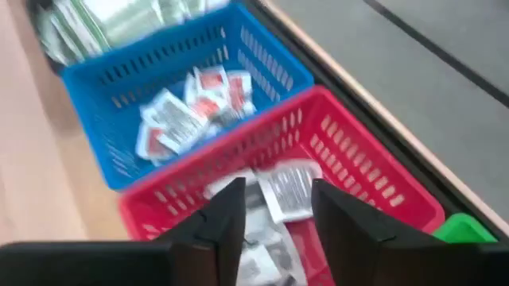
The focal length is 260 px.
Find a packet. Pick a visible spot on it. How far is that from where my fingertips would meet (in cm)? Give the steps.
Where the fingertips would meet: pixel (279, 188), depth ~ 10.9 cm
Packet: pixel (285, 181), depth ~ 19.4 cm
Forward = object depth - fingertip depth = 19.4 - 10.9 = 8.5 cm
Right of the fingertips ~ 1.2 cm
Down from the fingertips ~ 0.9 cm
Distance = sqrt(forward**2 + right**2 + down**2) = sqrt(8.5**2 + 1.2**2 + 0.9**2) = 8.6 cm
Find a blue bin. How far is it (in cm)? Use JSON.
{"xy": [114, 83], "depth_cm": 21.2}
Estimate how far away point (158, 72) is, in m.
0.229
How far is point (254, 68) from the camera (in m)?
0.241
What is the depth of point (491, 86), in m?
1.381
